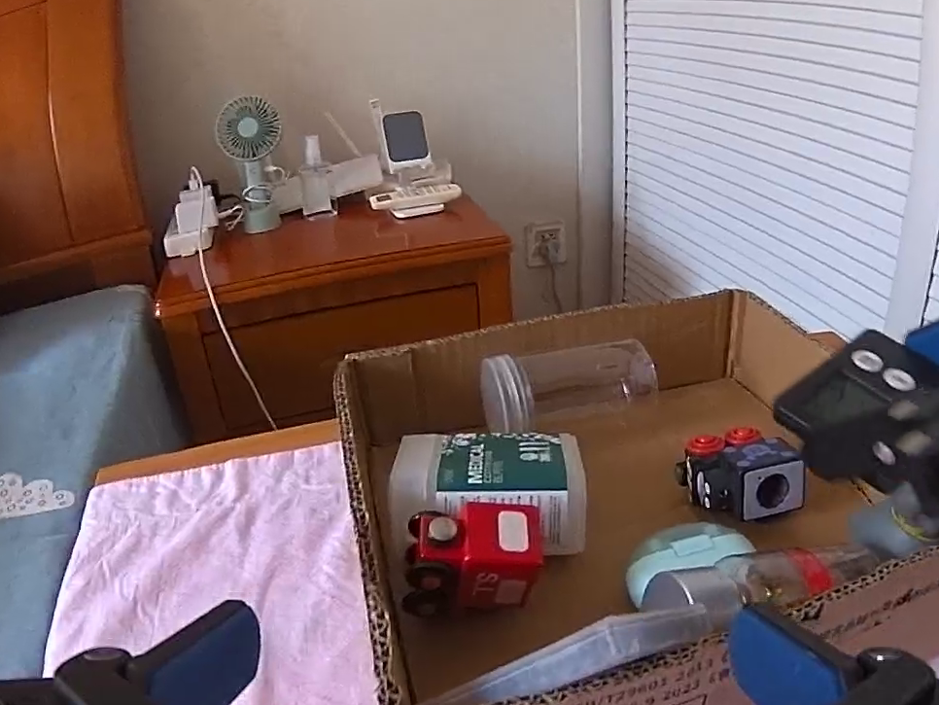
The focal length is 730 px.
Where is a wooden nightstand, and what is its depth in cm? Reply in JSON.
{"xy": [330, 290], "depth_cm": 89.4}
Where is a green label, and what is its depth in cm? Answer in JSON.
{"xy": [489, 478], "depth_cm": 30.2}
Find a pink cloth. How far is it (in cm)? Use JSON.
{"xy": [192, 561], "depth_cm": 35.6}
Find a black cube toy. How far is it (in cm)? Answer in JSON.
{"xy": [743, 479], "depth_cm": 31.3}
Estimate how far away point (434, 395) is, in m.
0.41
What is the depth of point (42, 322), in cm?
85.6
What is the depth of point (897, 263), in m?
0.65
